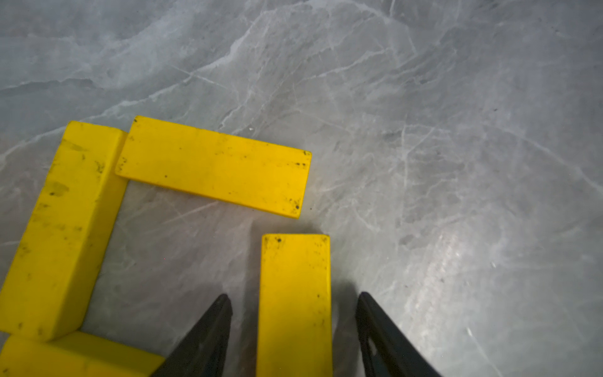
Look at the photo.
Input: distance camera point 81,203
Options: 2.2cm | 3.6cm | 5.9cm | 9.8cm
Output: 9.8cm
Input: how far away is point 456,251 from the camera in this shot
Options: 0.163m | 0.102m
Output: 0.102m
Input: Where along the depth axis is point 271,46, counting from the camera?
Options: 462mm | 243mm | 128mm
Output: 128mm
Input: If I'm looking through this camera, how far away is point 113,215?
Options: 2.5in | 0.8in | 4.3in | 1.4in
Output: 4.3in
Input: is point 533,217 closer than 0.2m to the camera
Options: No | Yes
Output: Yes
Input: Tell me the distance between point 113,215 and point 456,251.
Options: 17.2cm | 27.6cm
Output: 17.2cm
